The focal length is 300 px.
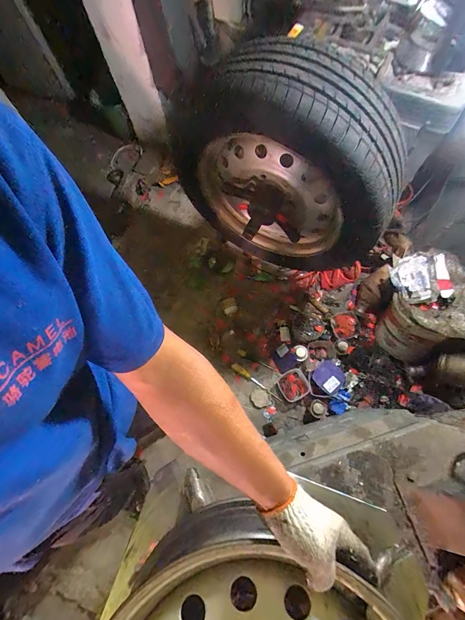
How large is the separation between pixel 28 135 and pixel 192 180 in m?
0.805

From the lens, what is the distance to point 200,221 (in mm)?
1550

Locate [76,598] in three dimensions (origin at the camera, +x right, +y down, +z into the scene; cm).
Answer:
(-57.7, 106.4, 111.7)

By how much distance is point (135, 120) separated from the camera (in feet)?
5.088

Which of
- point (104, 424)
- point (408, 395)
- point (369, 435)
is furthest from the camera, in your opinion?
point (408, 395)

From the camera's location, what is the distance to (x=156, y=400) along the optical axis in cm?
35.0

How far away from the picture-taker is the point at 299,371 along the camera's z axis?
1306 mm

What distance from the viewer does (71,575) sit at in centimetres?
114.5

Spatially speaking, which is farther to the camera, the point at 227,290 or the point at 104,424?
the point at 227,290

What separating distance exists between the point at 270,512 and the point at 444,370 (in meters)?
1.168

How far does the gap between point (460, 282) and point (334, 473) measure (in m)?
0.911

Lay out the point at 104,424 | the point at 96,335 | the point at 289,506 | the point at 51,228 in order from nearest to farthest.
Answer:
the point at 51,228, the point at 96,335, the point at 289,506, the point at 104,424

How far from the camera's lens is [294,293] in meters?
1.454

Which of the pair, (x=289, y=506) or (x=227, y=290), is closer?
(x=289, y=506)

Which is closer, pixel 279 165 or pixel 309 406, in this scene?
pixel 279 165

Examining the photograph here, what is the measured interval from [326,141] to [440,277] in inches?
31.68

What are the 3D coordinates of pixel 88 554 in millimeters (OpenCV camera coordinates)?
(-561, 954, 1179)

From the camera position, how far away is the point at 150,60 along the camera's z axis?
3.750 ft

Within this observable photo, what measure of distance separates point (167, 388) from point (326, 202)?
0.632 m

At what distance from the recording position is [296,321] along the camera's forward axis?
1.341m

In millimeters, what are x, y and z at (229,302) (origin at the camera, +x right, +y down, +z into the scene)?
(-14, -37, 1451)

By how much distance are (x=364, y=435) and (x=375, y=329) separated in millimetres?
641

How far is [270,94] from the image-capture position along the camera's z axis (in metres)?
0.611
